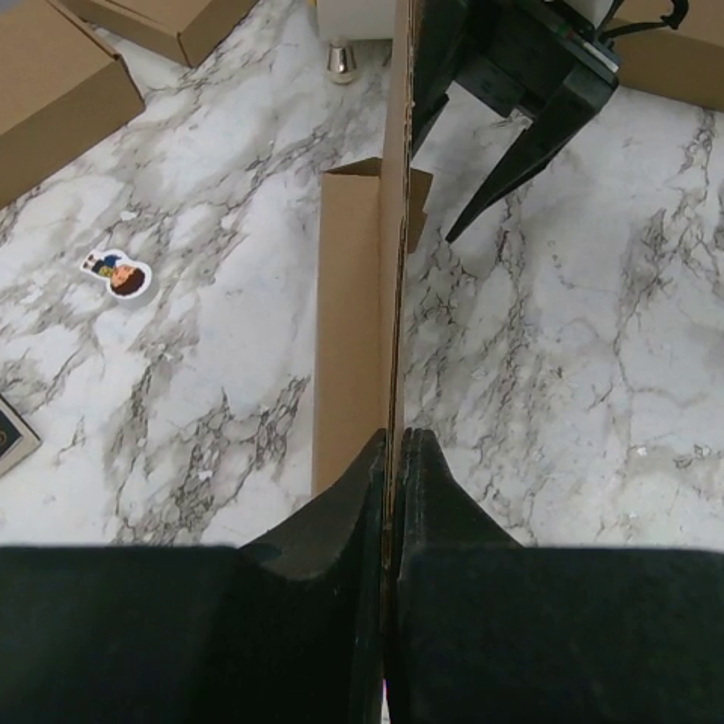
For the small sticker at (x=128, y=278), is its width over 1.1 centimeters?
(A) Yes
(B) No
A
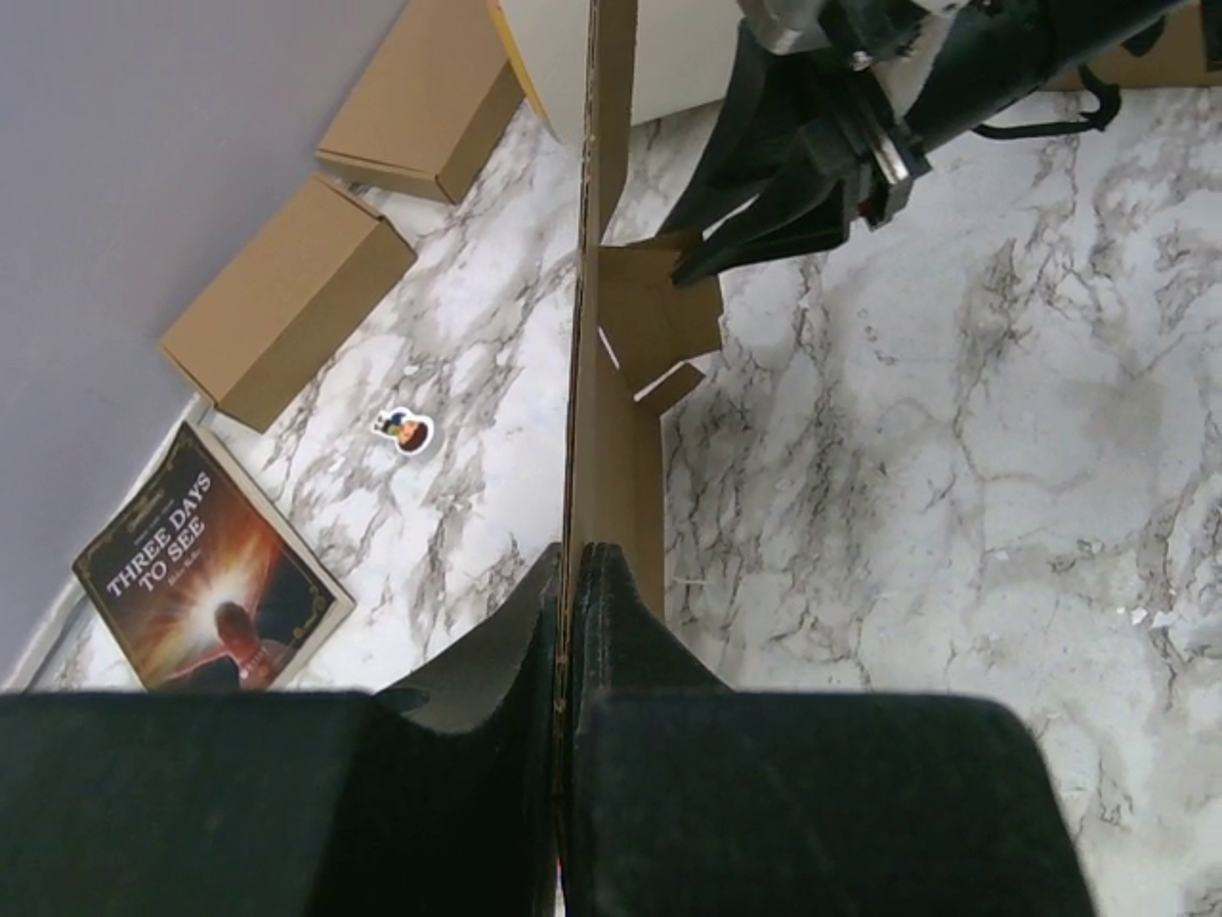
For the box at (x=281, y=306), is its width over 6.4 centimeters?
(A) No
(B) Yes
B
